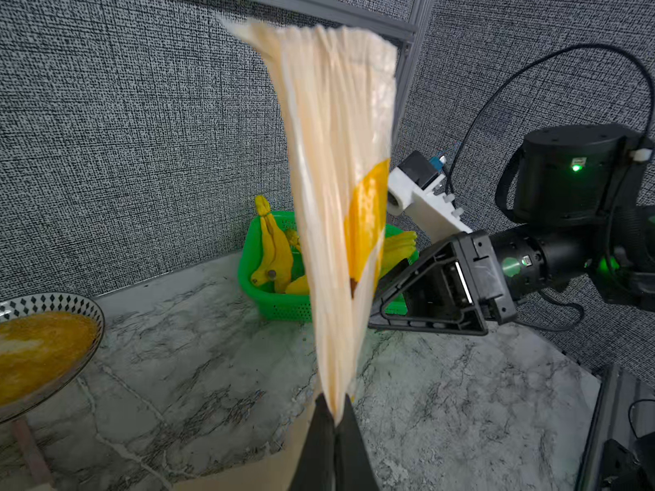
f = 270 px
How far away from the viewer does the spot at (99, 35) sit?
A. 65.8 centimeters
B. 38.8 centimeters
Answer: B
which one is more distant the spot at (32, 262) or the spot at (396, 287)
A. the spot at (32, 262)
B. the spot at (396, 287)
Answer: A
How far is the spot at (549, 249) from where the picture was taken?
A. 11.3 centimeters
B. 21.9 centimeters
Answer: B
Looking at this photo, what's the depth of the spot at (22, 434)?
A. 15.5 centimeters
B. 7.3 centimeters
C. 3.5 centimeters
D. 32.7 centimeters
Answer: D
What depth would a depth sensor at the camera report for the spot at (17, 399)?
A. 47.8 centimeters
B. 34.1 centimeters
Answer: B
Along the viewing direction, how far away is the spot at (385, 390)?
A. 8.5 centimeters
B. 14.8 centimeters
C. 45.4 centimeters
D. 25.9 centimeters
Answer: C
